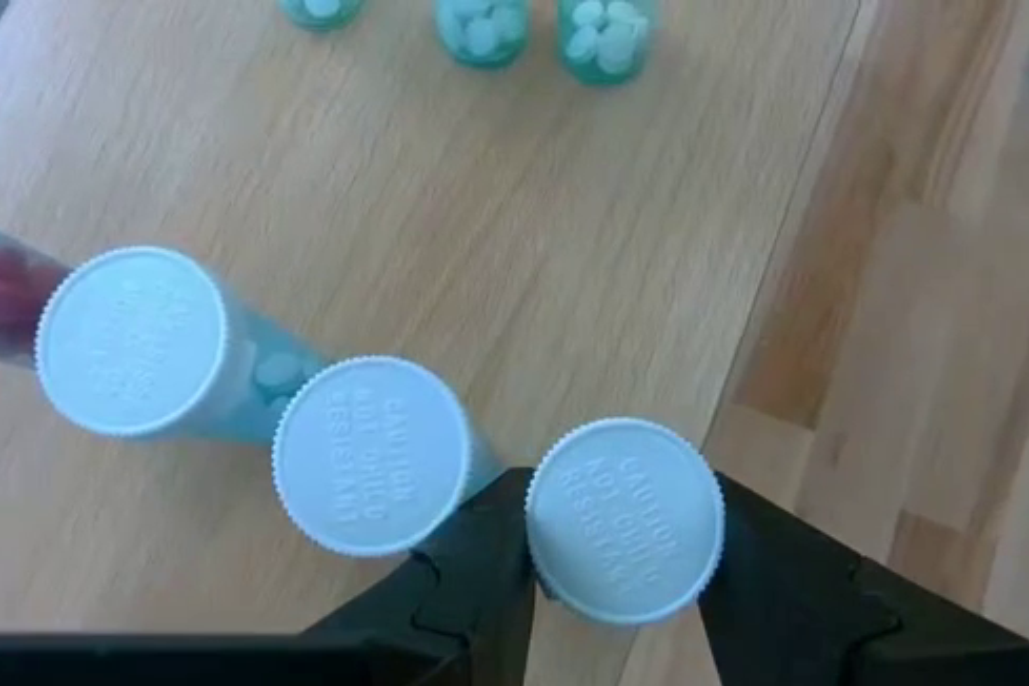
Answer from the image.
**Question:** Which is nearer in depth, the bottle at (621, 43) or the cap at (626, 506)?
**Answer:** The cap is closer.

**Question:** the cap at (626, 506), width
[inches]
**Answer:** Probably around 1.0 inches.

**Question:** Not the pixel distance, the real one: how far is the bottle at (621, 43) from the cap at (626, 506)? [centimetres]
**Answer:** I get 11.6 centimetres.

